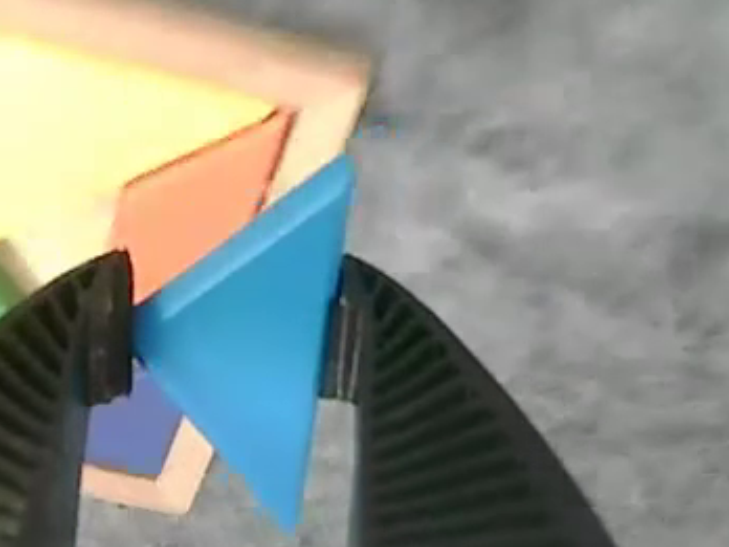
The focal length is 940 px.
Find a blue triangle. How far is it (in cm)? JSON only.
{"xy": [231, 338], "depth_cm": 12.2}
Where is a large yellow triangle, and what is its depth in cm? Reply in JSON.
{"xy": [3, 133], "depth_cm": 17.9}
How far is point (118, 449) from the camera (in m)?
0.219
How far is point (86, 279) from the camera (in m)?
0.125
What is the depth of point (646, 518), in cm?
23.1
